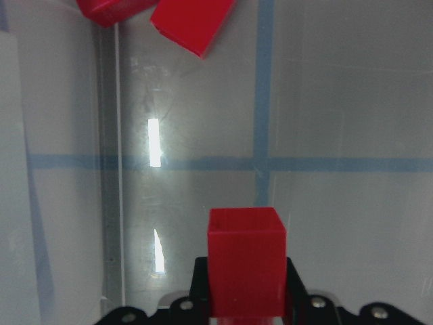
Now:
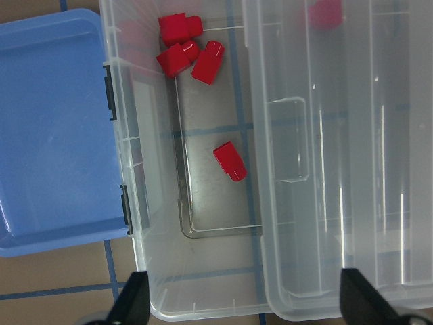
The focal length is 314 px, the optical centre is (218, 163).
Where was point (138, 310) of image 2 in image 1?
on the gripper
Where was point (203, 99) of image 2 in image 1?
[181, 89]
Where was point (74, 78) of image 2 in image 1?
out of view
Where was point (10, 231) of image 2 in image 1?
out of view
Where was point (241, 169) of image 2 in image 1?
hidden
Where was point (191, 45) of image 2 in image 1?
out of view
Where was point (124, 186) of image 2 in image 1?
out of view
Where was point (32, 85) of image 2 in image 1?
out of view
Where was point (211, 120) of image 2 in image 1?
[192, 142]
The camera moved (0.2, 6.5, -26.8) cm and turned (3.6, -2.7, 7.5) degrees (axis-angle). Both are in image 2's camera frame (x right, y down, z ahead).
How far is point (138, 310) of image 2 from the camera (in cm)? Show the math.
Match in image 1: it moves with the camera, so can't triangulate
Depth by eye ≈ 12.7 cm
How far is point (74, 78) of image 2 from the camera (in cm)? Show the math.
Match in image 1: out of view, so can't triangulate
Depth by eye ≈ 46.3 cm
